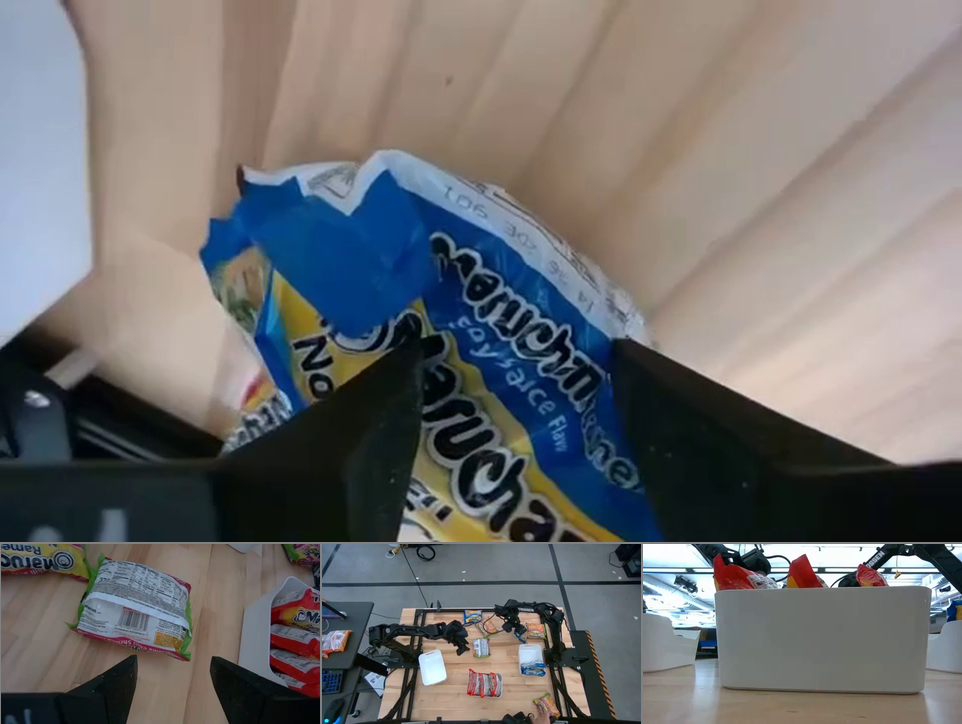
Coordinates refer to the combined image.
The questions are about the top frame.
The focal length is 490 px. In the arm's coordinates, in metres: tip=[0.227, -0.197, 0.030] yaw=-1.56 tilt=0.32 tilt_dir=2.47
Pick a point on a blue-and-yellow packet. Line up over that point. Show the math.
Blue-and-yellow packet: pixel (450, 375)
Spot straight below the gripper: (523, 357)
Gap right in the picture ≈ -0.014 m
Gap up in the picture ≈ 0.002 m
Picture right, in the arm's axes = (cos(yaw), sin(yaw)) = (cos(-1.56), sin(-1.56)) = (0.011, -1.000)
Picture up, in the arm's axes = (-sin(yaw), cos(yaw)) = (1.000, 0.011)
Move = gap right × picture right + gap up × picture up = -0.014 × (0.011, -1.000) + 0.002 × (1.000, 0.011) = (0.002, 0.014) m
New position = tip + move = (0.227, -0.197) + (0.002, 0.014) = (0.229, -0.183) m
Distance to move = √(0.002² + 0.014²) = 0.014 m
Lined up before the move (within 0.02 m)? 0.014 < 0.02, so yes
